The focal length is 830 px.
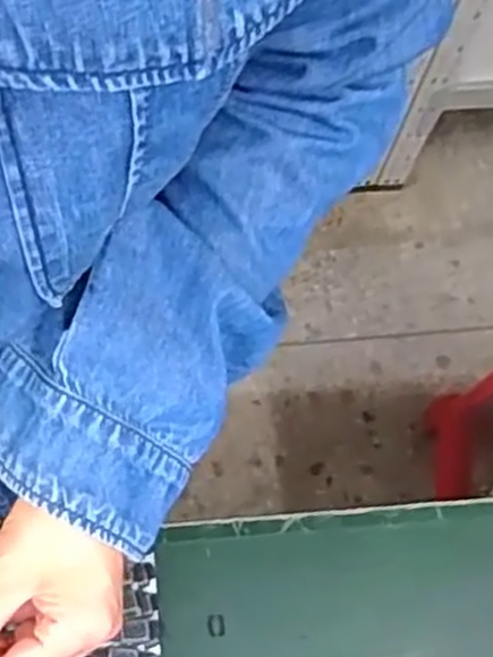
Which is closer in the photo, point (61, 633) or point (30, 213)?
point (30, 213)

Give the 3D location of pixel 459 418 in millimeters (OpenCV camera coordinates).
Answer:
(309, 139, 1274)

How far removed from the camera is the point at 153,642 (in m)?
0.47

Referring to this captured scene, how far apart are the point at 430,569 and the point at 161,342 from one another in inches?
11.02

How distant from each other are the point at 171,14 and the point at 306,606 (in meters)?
0.40

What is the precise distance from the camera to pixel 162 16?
0.725 ft

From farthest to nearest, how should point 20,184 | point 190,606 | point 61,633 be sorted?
point 190,606, point 61,633, point 20,184

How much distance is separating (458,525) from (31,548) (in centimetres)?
31.9

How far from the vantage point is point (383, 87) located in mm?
391

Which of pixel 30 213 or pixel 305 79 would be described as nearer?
pixel 30 213

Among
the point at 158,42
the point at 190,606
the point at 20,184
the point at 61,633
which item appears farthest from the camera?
the point at 190,606

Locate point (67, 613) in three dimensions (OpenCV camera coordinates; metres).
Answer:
(-0.077, 0.124, 0.343)

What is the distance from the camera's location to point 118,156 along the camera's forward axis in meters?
0.25

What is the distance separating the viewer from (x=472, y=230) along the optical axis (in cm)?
155.1

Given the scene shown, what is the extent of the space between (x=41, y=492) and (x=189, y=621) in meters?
0.20

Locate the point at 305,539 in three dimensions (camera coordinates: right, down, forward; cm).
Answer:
(3.9, 14.1, 54.7)

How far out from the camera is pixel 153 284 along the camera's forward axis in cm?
38.2

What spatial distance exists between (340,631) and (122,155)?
1.231 feet

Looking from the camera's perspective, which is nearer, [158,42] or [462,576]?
[158,42]

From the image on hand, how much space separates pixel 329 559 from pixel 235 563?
0.06m

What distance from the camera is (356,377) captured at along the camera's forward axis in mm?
1410

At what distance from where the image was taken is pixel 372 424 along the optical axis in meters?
1.36

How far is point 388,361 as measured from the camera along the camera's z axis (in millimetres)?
1421
